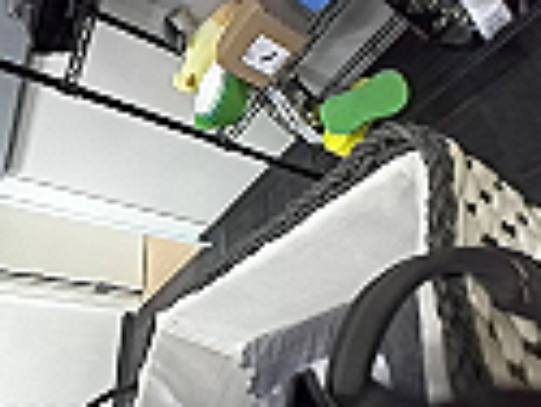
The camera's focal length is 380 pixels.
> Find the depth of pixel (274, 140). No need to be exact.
1.7 meters
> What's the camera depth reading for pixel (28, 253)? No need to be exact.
2.7 meters
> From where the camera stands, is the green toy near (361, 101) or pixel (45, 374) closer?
the green toy near (361, 101)
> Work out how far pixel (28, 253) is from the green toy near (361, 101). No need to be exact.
2.7 meters
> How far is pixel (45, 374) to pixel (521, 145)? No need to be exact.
3.1 meters
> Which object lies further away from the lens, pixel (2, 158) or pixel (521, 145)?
pixel (2, 158)
